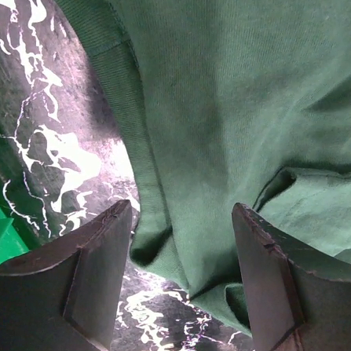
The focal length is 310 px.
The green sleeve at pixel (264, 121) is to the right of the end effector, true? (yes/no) Yes.
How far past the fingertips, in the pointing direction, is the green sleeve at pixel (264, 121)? 2.3 cm or so.
